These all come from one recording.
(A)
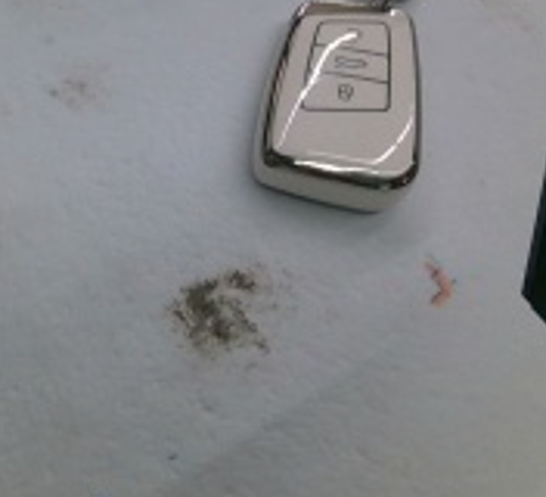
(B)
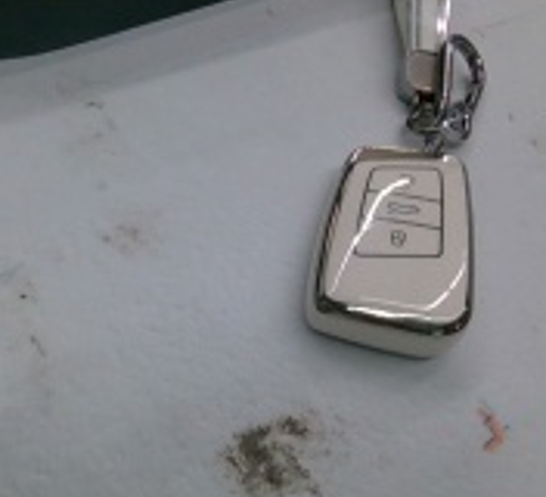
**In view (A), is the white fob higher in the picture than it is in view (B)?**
yes

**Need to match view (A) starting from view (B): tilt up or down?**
down

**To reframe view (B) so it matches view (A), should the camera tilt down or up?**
down

